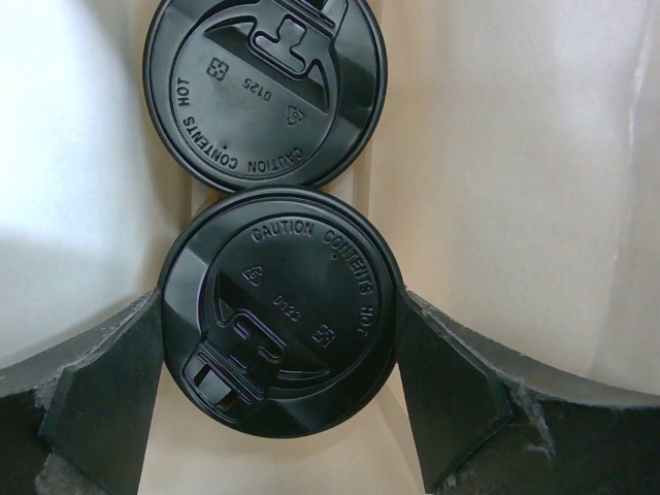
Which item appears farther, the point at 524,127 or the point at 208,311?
the point at 524,127

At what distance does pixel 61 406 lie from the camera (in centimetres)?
7.1

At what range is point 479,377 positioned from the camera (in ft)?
0.28

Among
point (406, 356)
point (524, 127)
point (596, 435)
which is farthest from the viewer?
point (524, 127)

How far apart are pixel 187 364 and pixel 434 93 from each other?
0.15 m

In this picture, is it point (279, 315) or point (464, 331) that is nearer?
point (464, 331)

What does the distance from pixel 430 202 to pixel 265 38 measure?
10.3 centimetres

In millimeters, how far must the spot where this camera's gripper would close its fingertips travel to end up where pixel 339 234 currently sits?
29

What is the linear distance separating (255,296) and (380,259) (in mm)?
42

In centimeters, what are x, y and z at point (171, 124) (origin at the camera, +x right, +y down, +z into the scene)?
(-5.1, -4.0, 14.0)

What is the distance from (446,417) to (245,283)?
71 millimetres

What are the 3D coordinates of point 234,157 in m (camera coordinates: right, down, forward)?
(-0.032, -0.030, 0.144)

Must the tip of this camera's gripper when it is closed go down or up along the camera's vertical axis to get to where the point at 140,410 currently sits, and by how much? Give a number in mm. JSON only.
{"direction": "down", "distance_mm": 26}

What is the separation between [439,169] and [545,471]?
0.15 meters

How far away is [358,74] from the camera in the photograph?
0.15 meters

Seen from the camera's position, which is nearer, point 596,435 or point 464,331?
point 596,435

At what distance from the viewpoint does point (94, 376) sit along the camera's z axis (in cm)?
8.4

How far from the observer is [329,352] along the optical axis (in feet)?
0.48

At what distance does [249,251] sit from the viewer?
0.14m

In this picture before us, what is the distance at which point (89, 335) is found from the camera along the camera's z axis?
0.10 meters

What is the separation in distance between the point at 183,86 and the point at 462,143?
12.3cm

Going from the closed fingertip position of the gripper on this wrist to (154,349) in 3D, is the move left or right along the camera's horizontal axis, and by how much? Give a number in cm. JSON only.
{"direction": "left", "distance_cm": 3.4}

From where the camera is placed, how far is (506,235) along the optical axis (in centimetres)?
20.6

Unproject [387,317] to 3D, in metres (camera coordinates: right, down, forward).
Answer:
(0.018, 0.023, 0.149)

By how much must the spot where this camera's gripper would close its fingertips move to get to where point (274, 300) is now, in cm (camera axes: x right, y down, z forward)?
(-0.1, 0.0, -0.6)

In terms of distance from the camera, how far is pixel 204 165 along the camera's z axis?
0.469 ft

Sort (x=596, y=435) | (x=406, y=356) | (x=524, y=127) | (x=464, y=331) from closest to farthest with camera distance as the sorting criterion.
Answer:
(x=596, y=435) < (x=464, y=331) < (x=406, y=356) < (x=524, y=127)
